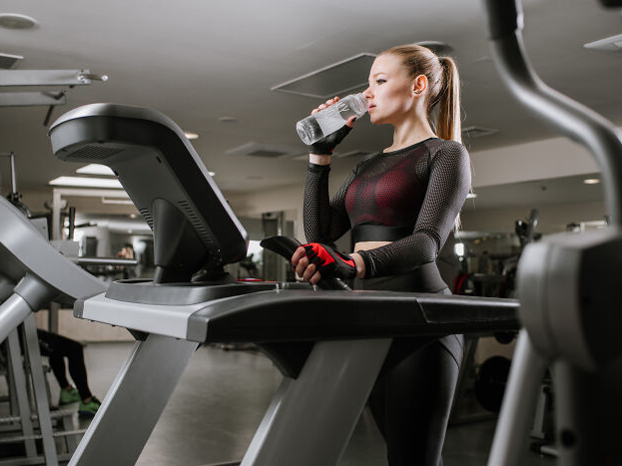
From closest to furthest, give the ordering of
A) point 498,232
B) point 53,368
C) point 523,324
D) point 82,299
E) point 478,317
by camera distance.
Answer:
point 523,324 < point 478,317 < point 82,299 < point 53,368 < point 498,232

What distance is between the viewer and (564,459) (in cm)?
47

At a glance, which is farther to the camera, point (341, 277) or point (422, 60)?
point (422, 60)

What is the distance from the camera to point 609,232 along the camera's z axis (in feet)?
1.46

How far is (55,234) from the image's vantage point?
5.92 m

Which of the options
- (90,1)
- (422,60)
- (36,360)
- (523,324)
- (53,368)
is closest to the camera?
(523,324)

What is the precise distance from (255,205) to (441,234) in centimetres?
1069

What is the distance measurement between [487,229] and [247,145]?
17.3 feet

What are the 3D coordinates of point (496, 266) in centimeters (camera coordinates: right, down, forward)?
(246, 45, 859)

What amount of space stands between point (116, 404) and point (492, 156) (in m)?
6.98

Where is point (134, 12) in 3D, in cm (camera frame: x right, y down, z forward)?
(-100, -125, 364)

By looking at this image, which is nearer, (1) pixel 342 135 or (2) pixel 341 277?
(2) pixel 341 277

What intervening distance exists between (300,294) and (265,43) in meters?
3.63

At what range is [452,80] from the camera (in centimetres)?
144

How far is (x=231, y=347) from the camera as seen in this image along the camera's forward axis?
8626 millimetres

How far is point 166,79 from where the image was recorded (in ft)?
16.2

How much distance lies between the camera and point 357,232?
1.35 metres

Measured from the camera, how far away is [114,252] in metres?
11.1

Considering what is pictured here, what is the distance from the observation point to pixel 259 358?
297 inches

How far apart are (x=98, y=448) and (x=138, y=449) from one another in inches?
2.8

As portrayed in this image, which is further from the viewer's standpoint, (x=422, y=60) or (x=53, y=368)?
(x=53, y=368)

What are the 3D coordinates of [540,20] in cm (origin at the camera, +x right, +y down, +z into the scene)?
(133, -123, 375)

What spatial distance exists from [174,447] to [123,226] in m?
8.31
